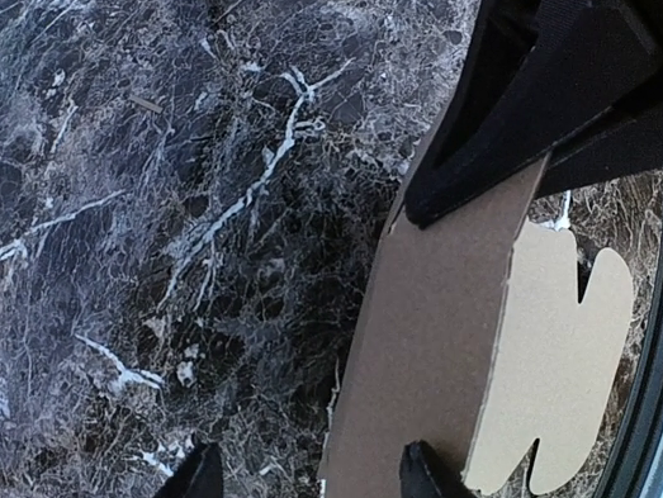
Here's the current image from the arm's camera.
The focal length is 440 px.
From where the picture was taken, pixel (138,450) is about 25cm away.
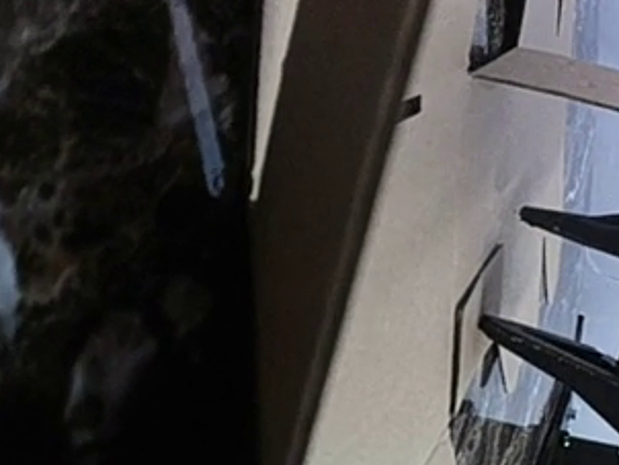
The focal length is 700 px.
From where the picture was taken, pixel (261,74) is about 10cm away.
